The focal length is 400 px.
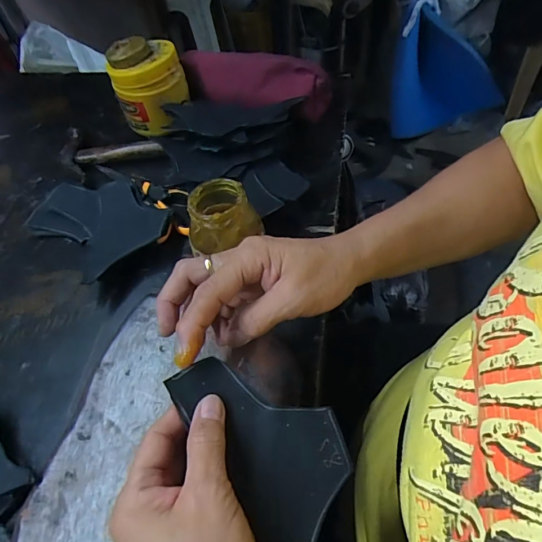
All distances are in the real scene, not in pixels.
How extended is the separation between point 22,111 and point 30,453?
57.1cm

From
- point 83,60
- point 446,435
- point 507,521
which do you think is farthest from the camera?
point 83,60

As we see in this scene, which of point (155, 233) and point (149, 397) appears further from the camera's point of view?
point (155, 233)

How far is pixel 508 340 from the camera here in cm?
20.6

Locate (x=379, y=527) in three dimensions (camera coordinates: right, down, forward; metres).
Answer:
(0.078, 0.184, 0.288)

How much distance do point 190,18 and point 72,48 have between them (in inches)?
38.42

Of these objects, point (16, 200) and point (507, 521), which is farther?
point (16, 200)

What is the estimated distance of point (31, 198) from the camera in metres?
0.52

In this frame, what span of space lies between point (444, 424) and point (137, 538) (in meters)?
0.18

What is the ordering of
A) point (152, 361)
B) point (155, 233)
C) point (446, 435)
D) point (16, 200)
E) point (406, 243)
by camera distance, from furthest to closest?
point (16, 200)
point (155, 233)
point (152, 361)
point (406, 243)
point (446, 435)

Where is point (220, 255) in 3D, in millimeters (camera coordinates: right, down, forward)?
(-36, -11, 282)

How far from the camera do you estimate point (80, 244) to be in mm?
459

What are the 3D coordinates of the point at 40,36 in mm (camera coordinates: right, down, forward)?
(-458, -465, 797)

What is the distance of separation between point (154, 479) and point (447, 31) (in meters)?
1.77

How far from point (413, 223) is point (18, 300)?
1.300ft

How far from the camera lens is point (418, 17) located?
132.1 cm

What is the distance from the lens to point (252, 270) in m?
0.26

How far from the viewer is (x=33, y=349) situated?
383mm

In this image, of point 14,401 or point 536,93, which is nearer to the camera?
point 14,401

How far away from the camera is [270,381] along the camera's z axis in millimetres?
316

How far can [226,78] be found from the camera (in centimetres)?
54.4

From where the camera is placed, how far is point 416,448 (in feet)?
0.84

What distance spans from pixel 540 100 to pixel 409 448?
171.5cm
